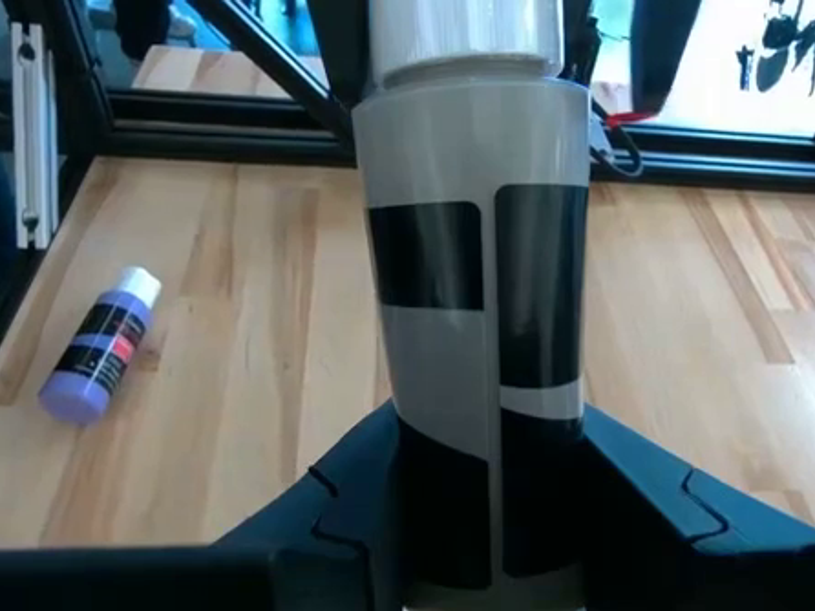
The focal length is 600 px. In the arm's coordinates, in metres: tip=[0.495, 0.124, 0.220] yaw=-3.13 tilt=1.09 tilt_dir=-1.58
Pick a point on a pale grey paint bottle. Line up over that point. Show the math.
Pale grey paint bottle: at (476, 275)
Where the gripper would land: (497, 425)
Offset right in the image ≈ -0.008 m
Offset up in the image ≈ -0.004 m
Image right, in the arm's axes = (cos(yaw), sin(yaw)) = (cos(-3.13), sin(-3.13)) = (-1.000, -0.012)
Image up, in the arm's axes = (-sin(yaw), cos(yaw)) = (0.012, -1.000)
Move = offset right · image right + offset up · image up = -0.008 · (-1.000, -0.012) + (-0.004) · (0.012, -1.000) = (0.008, 0.004) m
New position = tip + move = (0.495, 0.124) + (0.008, 0.004) = (0.503, 0.128) m
Length of the move = √(0.008² + 0.004²) = 0.009 m
Already lined up (within 0.02 m)? 0.009 < 0.02, so yes
